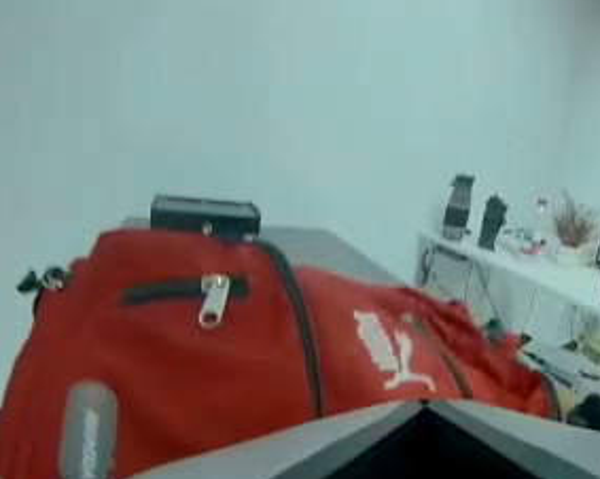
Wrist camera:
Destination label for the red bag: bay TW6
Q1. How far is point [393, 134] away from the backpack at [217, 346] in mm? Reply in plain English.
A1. I get 1023mm.

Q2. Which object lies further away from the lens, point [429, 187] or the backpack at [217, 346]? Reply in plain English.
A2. I'd go with point [429, 187].

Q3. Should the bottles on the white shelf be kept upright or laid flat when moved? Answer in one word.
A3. Upright

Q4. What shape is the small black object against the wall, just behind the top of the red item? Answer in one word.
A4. Rectangular

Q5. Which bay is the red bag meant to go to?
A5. The red bag is meant to go to bay TW6.

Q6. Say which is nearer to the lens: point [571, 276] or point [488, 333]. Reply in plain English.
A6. It's point [488, 333].

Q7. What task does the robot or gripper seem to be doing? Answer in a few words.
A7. Possibly handling a bag's zip

